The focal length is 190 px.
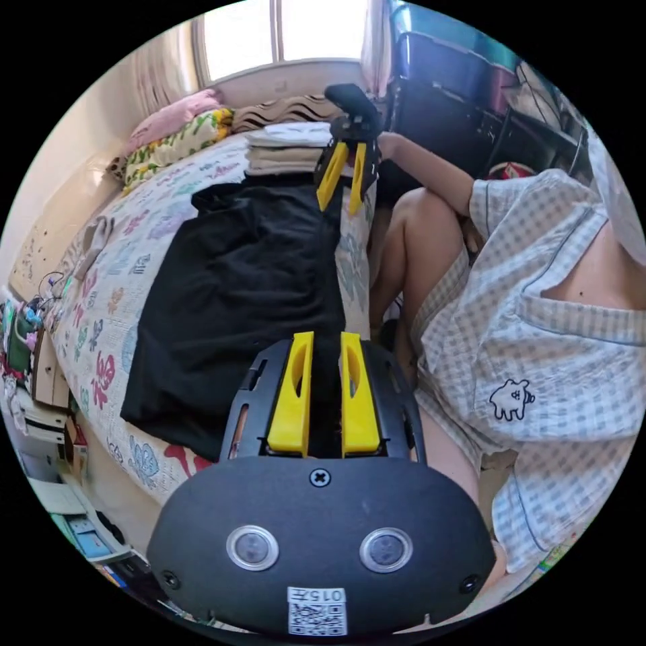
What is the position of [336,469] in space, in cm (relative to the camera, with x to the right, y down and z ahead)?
(0.3, 4.2, 4.7)

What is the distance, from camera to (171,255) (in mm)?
217

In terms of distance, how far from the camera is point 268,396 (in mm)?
77

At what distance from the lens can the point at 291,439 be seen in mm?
61

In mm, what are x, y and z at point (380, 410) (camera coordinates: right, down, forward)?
(22, 33, 72)

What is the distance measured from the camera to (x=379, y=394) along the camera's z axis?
7.8 cm

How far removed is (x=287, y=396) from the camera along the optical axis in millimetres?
78

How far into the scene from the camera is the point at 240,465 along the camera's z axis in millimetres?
46

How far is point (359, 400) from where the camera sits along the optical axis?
0.076 metres

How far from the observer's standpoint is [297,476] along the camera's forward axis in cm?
4.5

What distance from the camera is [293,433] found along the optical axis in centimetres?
6.3

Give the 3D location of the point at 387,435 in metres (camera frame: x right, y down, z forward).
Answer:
(0.023, 0.040, 0.062)

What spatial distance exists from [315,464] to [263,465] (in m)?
0.016

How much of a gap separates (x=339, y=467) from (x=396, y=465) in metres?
0.018
